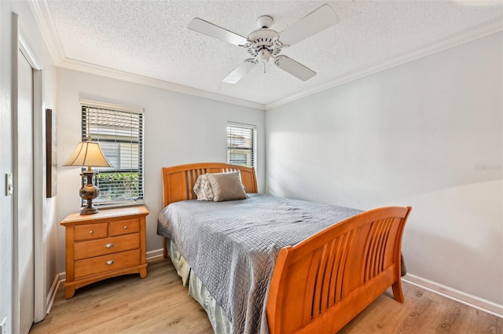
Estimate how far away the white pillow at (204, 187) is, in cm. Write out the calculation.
Edge pixels: (201, 174), (210, 201)
Real size ≈ 39.1 cm
Size in the image = √((210 - 201)² + (201 - 174)²) = 28 px
Focal length ≈ 210 px
Depth = focal length × real size / size in the image = 210 × 39.1 / 28 = 293.2 cm
